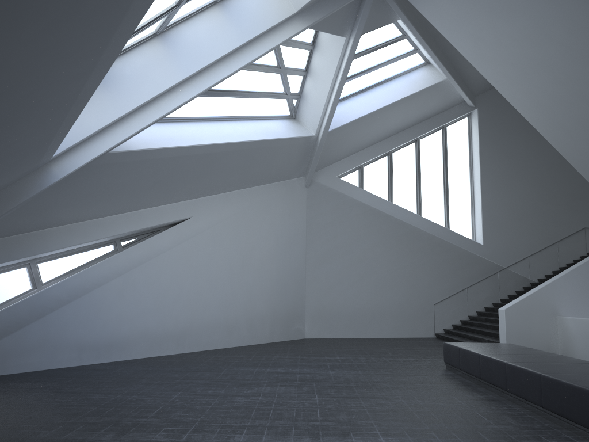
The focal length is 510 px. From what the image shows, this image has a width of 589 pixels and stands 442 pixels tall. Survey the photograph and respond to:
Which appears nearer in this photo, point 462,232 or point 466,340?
point 466,340

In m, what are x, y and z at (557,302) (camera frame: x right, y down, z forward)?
(7.20, 2.23, 13.98)

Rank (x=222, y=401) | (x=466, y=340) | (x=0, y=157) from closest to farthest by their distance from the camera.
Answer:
(x=0, y=157), (x=222, y=401), (x=466, y=340)

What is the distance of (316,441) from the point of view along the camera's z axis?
548cm

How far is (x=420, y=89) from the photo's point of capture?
1912cm

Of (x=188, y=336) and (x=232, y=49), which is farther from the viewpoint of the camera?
(x=188, y=336)

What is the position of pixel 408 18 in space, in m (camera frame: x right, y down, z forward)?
(3.32, -5.93, 14.93)

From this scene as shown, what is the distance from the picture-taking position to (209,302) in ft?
47.1

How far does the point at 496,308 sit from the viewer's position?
63.2 ft

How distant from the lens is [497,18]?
11111 millimetres

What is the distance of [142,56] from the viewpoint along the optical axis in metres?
10.2

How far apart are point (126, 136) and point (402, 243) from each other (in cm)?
1273

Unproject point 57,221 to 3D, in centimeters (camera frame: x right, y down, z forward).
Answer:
(-508, 2, 1092)

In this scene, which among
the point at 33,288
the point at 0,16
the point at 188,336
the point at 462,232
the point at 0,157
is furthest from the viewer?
the point at 462,232

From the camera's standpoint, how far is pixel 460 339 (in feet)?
56.3

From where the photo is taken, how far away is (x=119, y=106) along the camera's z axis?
32.7ft

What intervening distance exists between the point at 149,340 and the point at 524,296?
32.1 ft

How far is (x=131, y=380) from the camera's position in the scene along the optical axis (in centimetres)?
909

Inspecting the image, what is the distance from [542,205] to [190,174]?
16.0m

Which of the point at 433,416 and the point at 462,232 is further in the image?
the point at 462,232

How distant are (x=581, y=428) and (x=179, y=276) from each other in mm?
9956

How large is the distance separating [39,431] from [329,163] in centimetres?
1519

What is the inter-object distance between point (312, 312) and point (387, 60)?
9.54 m
